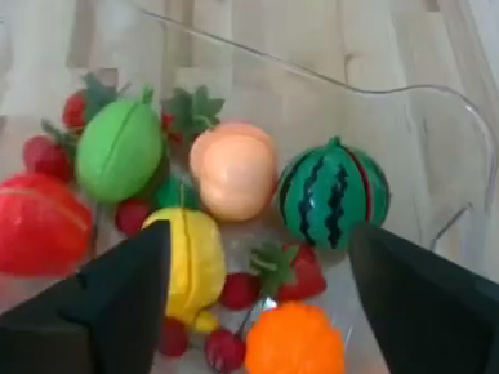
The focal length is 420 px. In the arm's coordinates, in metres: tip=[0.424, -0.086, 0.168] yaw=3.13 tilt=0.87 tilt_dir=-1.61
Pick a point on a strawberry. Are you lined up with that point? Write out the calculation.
Strawberry: at (241, 285)
Spot straight below the gripper: (234, 327)
Error right in the picture ≈ 0.003 m
Error up in the picture ≈ 0.020 m
Picture right, in the arm's axes = (cos(yaw), sin(yaw)) = (cos(3.13), sin(3.13)) = (-1.000, 0.012)
Picture up, in the arm's axes = (-sin(yaw), cos(yaw)) = (-0.012, -1.000)
Move = error right × picture right + error up × picture up = 0.003 × (-1.000, 0.012) + 0.020 × (-0.012, -1.000) = (-0.003, -0.020) m
Target = tip + move = (0.424, -0.086) + (-0.003, -0.020) = (0.421, -0.106) m
Distance to move = √((-0.003)² + (-0.020)²) = 0.02022 m
Lined up (within 0.02 m)? 0.02022 ≥ 0.02, so no
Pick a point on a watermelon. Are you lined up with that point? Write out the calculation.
Watermelon: at (333, 187)
Spot straight below the gripper: (234, 327)
Error right in the picture ≈ 0.049 m
Error up in the picture ≈ 0.062 m
Picture right, in the arm's axes = (cos(yaw), sin(yaw)) = (cos(3.13), sin(3.13)) = (-1.000, 0.012)
Picture up, in the arm's axes = (-sin(yaw), cos(yaw)) = (-0.012, -1.000)
Move = error right × picture right + error up × picture up = 0.049 × (-1.000, 0.012) + 0.062 × (-0.012, -1.000) = (-0.050, -0.061) m
Target = tip + move = (0.424, -0.086) + (-0.050, -0.061) = (0.374, -0.147) m
Distance to move = √((-0.050)² + (-0.061)²) = 0.079 m
Lined up (within 0.02 m)? 0.079 ≥ 0.02, so no
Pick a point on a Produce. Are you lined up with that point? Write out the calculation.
Produce: at (293, 363)
Spot straight below the gripper: (234, 327)
Error right in the picture ≈ 0.026 m
Error up in the picture ≈ -0.021 m
Picture right, in the arm's axes = (cos(yaw), sin(yaw)) = (cos(3.13), sin(3.13)) = (-1.000, 0.012)
Picture up, in the arm's axes = (-sin(yaw), cos(yaw)) = (-0.012, -1.000)
Move = error right × picture right + error up × picture up = 0.026 × (-1.000, 0.012) + (-0.021) × (-0.012, -1.000) = (-0.026, 0.021) m
Target = tip + move = (0.424, -0.086) + (-0.026, 0.021) = (0.398, -0.065) m
Distance to move = √((-0.026)² + 0.021²) = 0.033 m
Lined up (within 0.02 m)? 0.033 ≥ 0.02, so no
